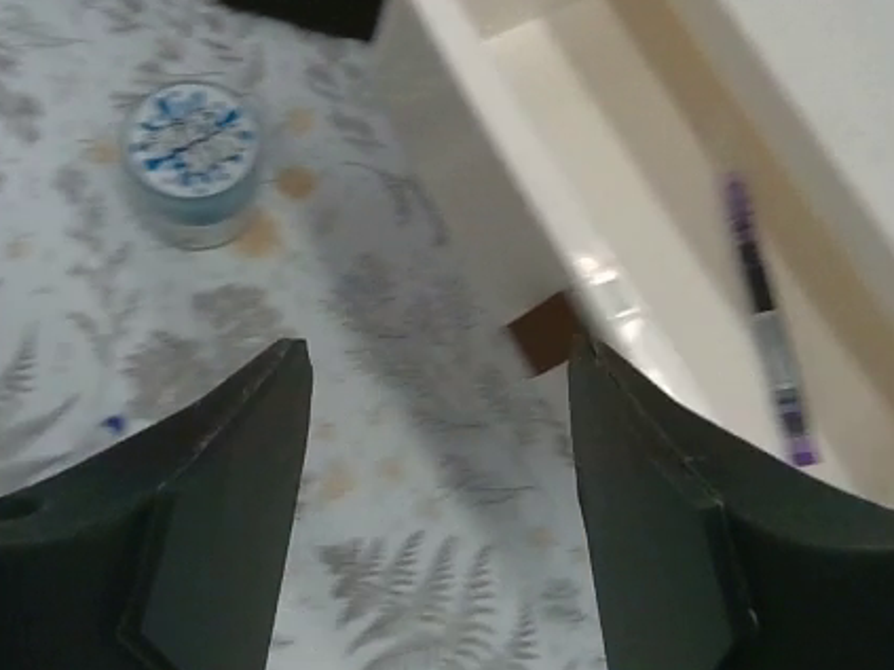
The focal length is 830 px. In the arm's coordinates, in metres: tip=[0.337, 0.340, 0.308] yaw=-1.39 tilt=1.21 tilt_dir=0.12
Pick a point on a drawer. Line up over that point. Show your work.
Drawer: pixel (569, 129)
Spot straight below the gripper: (347, 475)
Gap right in the image ≈ 0.074 m
Gap up in the image ≈ 0.123 m
Image right, in the arm's axes = (cos(yaw), sin(yaw)) = (cos(-1.39), sin(-1.39)) = (0.180, -0.984)
Image up, in the arm's axes = (-sin(yaw), cos(yaw)) = (0.984, 0.180)
Move = gap right · image right + gap up · image up = 0.074 · (0.180, -0.984) + 0.123 · (0.984, 0.180) = (0.134, -0.051) m
New position = tip + move = (0.337, 0.340) + (0.134, -0.051) = (0.471, 0.289) m
Length of the move = √(0.134² + (-0.051)²) = 0.143 m
Lined up before moving (within 0.02 m)? 0.143 ≥ 0.02, so no
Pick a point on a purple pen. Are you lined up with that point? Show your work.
Purple pen: pixel (768, 324)
Spot straight below the gripper: (347, 475)
Gap right in the image ≈ 0.149 m
Gap up in the image ≈ 0.047 m
Image right, in the arm's axes = (cos(yaw), sin(yaw)) = (cos(-1.39), sin(-1.39)) = (0.180, -0.984)
Image up, in the arm's axes = (-sin(yaw), cos(yaw)) = (0.984, 0.180)
Move = gap right · image right + gap up · image up = 0.149 · (0.180, -0.984) + 0.047 · (0.984, 0.180) = (0.073, -0.138) m
New position = tip + move = (0.337, 0.340) + (0.073, -0.138) = (0.410, 0.202) m
Length of the move = √(0.073² + (-0.138)²) = 0.156 m
Lined up (within 0.02 m)? 0.156 ≥ 0.02, so no
